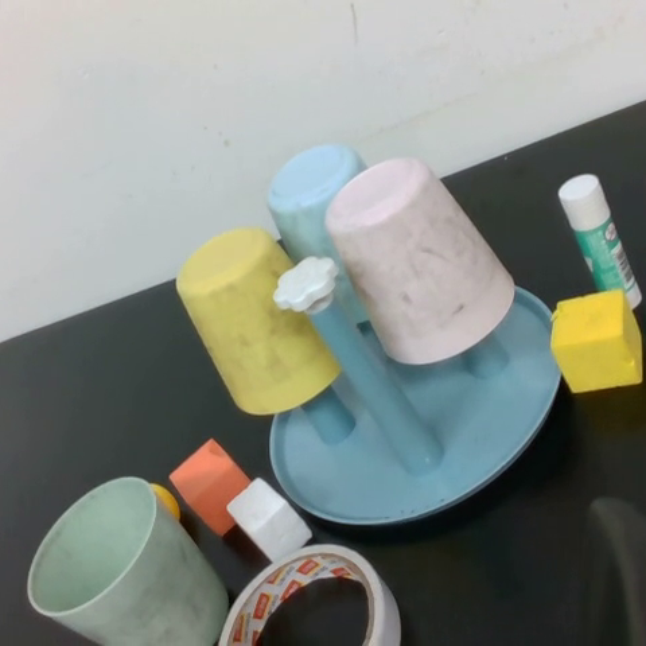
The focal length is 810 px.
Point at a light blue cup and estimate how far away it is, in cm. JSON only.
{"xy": [312, 178], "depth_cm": 40.4}
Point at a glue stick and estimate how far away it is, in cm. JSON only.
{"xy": [582, 194], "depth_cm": 38.5}
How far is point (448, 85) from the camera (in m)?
0.551
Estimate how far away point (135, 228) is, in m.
0.660
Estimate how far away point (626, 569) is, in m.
0.092
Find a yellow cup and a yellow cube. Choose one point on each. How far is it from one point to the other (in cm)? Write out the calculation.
Yellow cup: at (273, 362), depth ≈ 38.4 cm
Yellow cube: at (596, 346), depth ≈ 37.3 cm
Difference across the image ≈ 14.8 cm
Depth difference = 38.4 − 37.3 = 1.1 cm
Distance = √(difference across the image² + depth difference²) = √(14.8² + 1.1²) = 14.8 cm
